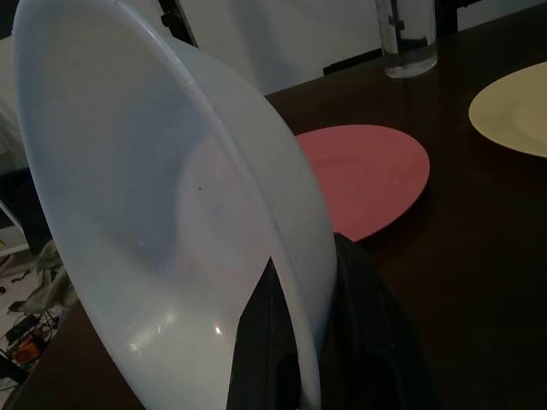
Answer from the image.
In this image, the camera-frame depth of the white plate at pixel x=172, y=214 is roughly 17 cm.
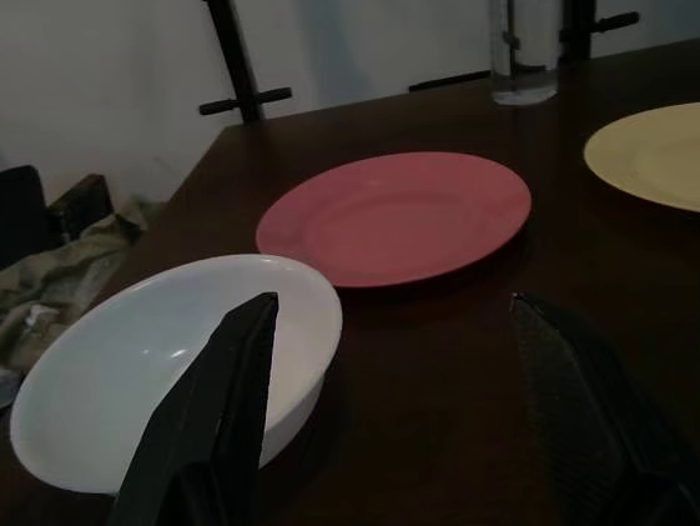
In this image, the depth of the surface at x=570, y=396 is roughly 8 cm.
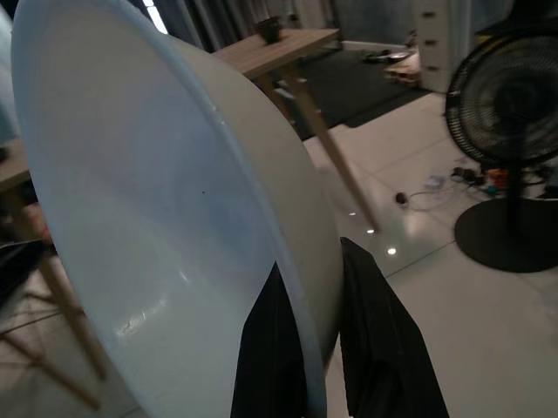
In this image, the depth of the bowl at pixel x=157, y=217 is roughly 16 cm.
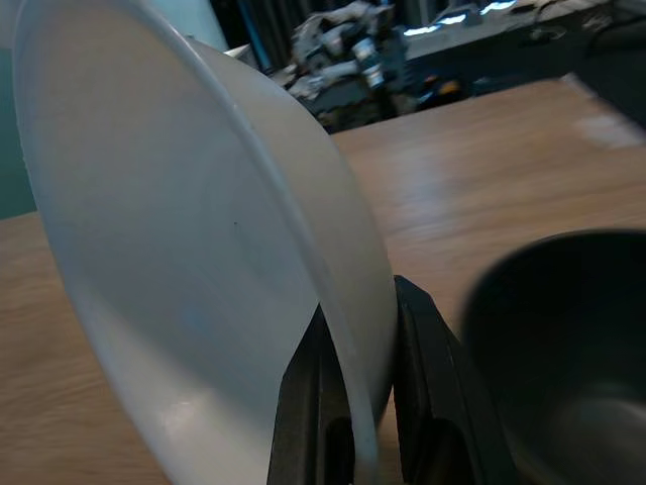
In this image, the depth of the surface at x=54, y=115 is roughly 12 cm.
